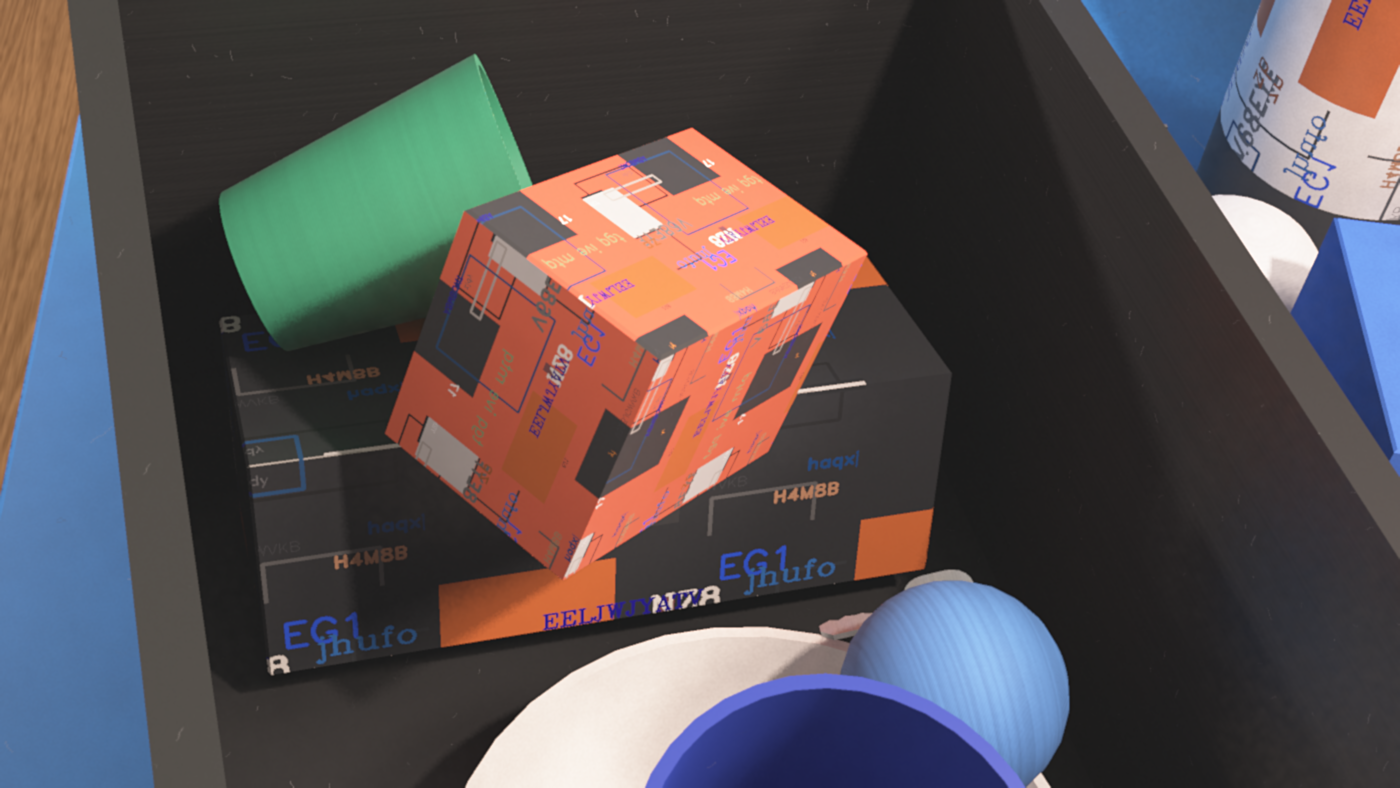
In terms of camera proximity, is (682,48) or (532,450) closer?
(532,450)

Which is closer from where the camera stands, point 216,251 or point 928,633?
point 928,633

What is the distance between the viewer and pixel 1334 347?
22.70 inches

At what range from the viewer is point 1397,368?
546mm

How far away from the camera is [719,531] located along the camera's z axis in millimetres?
549

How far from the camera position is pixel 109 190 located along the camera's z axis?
0.434 metres

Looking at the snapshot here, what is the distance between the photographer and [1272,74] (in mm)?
673

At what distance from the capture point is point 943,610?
1.546 ft

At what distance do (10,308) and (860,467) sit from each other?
114.7cm

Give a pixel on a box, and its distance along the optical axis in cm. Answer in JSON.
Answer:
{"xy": [618, 343], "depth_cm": 43.0}

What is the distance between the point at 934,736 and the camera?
0.383m

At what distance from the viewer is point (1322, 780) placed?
0.440m

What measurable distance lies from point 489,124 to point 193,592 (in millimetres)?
175

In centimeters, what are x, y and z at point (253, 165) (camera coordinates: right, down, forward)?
(-12.9, -6.6, 56.6)

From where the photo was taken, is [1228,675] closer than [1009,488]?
Yes

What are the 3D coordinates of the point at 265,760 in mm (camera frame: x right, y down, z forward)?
(-118, 99, 531)

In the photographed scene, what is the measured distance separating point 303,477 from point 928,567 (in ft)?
0.667

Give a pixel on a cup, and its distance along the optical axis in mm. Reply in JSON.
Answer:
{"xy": [371, 210], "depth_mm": 500}
